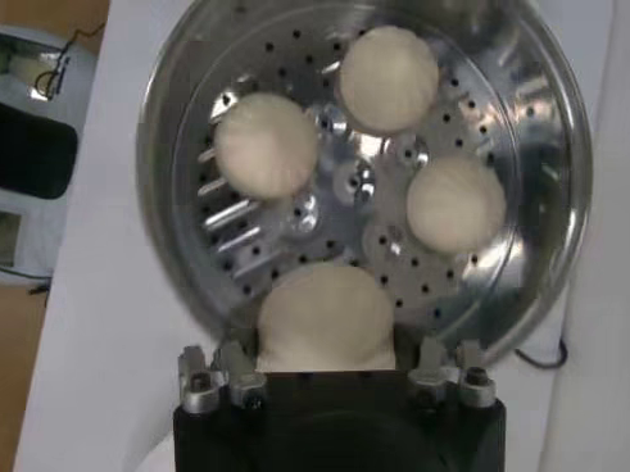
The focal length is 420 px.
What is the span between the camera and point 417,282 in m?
0.312

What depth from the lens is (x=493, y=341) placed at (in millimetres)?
282

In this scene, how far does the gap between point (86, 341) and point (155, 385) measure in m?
0.089

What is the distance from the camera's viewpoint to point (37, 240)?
0.945m

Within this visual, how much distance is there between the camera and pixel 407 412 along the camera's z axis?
146 mm

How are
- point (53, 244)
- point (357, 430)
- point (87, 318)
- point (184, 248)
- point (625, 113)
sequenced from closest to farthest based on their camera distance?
point (357, 430), point (184, 248), point (87, 318), point (625, 113), point (53, 244)

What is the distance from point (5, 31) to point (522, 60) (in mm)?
1161

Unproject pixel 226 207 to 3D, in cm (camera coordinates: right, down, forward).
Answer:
(-6.2, -2.0, 29.7)

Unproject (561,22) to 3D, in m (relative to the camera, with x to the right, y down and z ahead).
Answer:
(0.312, -0.270, 0.534)

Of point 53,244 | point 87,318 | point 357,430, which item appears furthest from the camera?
point 53,244

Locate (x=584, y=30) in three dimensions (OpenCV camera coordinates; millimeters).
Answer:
(343, -261, 536)

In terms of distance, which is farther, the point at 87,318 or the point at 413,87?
the point at 87,318

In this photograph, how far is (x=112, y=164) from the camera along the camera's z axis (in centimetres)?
47.1

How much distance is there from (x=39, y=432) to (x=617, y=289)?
697 millimetres

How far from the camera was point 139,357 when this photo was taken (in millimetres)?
463

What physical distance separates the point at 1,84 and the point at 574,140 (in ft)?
4.015

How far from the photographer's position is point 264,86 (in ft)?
0.990

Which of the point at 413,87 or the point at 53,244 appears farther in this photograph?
the point at 53,244

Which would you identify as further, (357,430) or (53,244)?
(53,244)

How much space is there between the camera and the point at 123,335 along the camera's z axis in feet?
1.519

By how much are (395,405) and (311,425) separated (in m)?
0.032

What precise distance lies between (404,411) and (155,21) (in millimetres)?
503

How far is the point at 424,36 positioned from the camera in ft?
1.012
